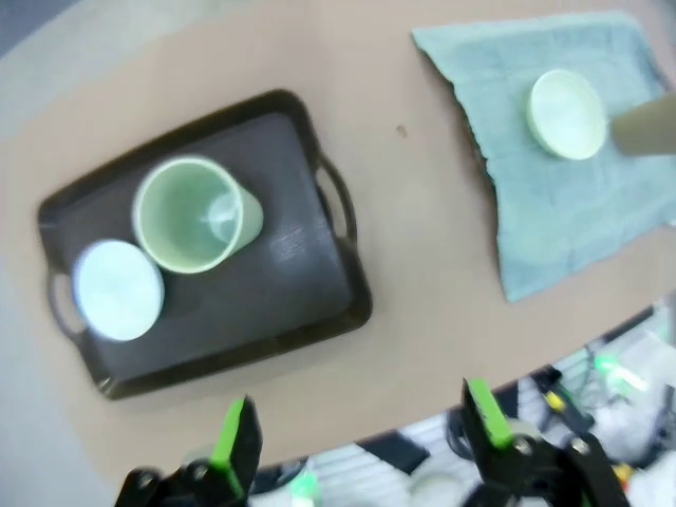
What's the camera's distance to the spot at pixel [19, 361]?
38.5 cm
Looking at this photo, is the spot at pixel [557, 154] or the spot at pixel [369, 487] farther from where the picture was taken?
the spot at pixel [369, 487]
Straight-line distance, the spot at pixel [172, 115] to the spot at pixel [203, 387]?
32.6 cm
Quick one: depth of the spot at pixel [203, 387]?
43.8 cm
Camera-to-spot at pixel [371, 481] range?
65.3 cm
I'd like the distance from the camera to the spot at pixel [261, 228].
41.1 cm
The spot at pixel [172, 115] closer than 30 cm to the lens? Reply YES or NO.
NO
